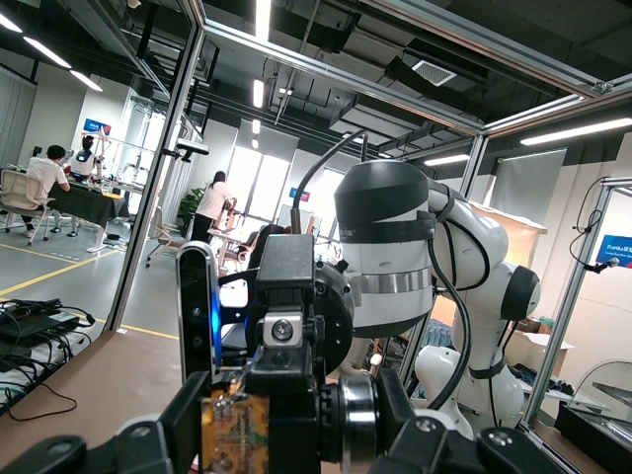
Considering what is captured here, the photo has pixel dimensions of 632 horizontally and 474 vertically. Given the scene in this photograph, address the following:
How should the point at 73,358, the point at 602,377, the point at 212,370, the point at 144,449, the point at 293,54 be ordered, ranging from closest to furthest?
the point at 144,449
the point at 212,370
the point at 73,358
the point at 293,54
the point at 602,377

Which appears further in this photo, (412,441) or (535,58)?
(535,58)

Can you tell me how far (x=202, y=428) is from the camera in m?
0.130

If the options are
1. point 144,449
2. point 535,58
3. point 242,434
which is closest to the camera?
point 144,449

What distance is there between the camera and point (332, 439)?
0.136 metres

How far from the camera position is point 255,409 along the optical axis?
134mm

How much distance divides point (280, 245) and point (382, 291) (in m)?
0.172

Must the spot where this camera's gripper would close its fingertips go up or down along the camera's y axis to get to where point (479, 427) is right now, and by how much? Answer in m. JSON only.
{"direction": "down", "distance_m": 0.358}

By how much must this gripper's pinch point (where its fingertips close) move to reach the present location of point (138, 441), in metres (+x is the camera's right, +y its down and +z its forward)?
(-0.040, -0.006, -0.058)

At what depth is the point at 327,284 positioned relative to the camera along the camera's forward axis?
238 mm

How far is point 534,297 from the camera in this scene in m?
0.678

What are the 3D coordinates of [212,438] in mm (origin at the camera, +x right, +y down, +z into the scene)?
(-36, 67, 129)

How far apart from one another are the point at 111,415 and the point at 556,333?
1812mm

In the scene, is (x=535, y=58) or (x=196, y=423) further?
(x=535, y=58)

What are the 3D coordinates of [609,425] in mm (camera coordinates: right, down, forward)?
(1274, 806, 1666)

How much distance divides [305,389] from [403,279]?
222 millimetres

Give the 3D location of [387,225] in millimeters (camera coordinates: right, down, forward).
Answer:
(61, -14, 340)

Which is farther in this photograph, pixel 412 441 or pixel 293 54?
pixel 293 54

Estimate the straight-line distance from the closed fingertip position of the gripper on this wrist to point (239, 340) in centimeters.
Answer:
8.7

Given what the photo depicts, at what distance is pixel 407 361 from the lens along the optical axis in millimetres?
1627

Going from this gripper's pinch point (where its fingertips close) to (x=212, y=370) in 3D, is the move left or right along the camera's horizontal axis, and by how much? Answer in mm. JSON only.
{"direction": "left", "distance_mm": 46}

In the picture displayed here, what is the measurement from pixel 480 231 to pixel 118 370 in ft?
3.656

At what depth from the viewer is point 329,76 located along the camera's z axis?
146.9 centimetres

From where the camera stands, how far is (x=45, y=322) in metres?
1.205

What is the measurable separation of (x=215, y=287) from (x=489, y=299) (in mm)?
609

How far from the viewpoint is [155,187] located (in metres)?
1.412

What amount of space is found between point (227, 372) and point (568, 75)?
3.862ft
